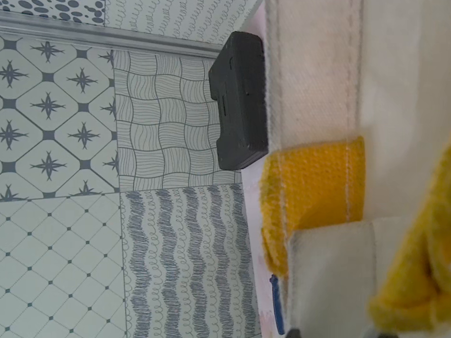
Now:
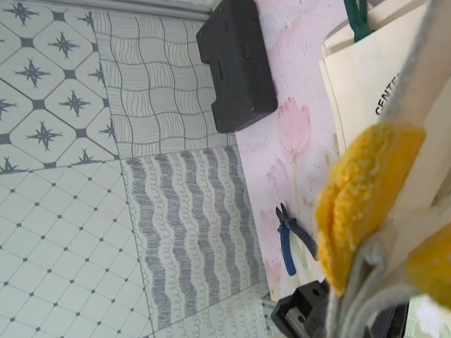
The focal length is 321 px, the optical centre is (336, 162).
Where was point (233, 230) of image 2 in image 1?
[231, 273]
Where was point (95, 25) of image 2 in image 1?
[115, 62]
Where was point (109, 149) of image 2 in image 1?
[110, 181]
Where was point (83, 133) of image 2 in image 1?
[87, 165]
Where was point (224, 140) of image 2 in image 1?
[231, 178]
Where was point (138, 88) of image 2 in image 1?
[148, 123]
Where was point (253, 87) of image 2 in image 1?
[250, 123]
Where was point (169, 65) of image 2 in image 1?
[182, 101]
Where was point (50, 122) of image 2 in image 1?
[56, 153]
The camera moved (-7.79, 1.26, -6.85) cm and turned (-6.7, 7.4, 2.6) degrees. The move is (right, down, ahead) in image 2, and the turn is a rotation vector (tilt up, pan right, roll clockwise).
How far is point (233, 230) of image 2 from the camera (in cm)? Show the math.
Match in image 1: (231, 273)
Lens distortion: small, but non-square pixels can throw off triangulation
Estimated depth ≈ 83.0 cm
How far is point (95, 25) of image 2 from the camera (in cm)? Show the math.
Match in image 1: (115, 62)
Lens distortion: small, but non-square pixels can throw off triangulation
Estimated depth ≈ 69.9 cm
